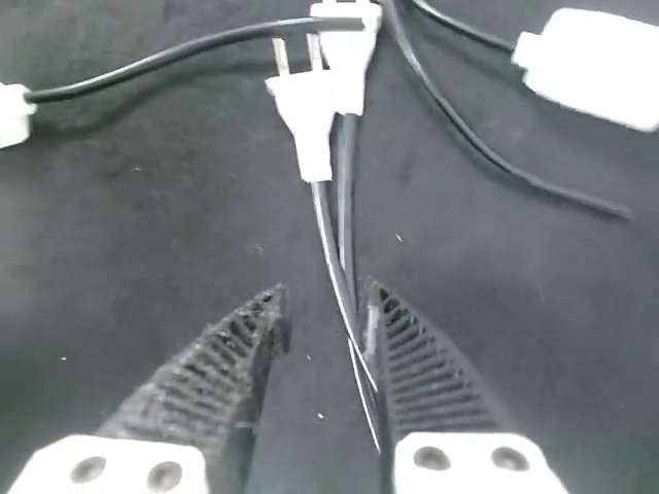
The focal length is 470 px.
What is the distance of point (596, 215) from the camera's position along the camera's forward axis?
0.570 ft

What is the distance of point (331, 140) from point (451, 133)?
4.6 centimetres

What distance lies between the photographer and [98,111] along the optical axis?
0.182 m

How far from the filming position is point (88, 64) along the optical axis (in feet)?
0.600

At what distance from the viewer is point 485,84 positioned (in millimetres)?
178

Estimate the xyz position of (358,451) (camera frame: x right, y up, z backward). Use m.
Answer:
(0.013, -0.078, -0.173)

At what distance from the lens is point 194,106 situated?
0.181 metres

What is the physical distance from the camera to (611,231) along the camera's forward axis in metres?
0.173

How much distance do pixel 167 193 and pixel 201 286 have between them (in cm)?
3.8

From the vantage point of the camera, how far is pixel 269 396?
17.5 centimetres

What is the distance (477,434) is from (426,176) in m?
0.113

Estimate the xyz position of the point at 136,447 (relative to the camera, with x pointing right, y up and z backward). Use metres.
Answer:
(-0.030, -0.034, -0.077)

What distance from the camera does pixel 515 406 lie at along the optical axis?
0.172 meters

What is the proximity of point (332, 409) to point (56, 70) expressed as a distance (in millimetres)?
168

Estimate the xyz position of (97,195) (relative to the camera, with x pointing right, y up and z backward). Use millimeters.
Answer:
(-87, 18, -181)

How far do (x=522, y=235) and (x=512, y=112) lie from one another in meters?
0.046

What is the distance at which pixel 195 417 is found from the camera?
86mm

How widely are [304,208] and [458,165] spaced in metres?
0.061
